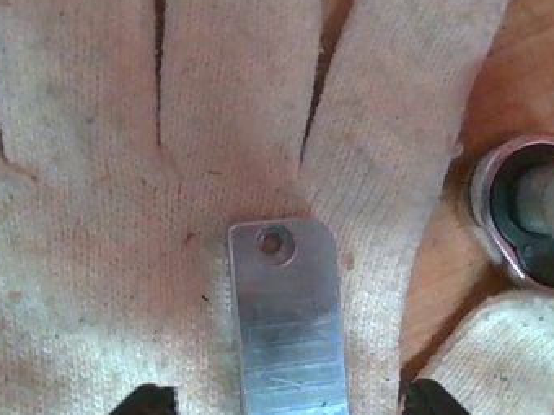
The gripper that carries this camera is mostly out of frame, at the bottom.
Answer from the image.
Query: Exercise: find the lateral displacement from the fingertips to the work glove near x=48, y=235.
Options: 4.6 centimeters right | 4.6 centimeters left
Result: 4.6 centimeters left
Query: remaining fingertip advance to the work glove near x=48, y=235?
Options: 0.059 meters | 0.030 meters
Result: 0.030 meters
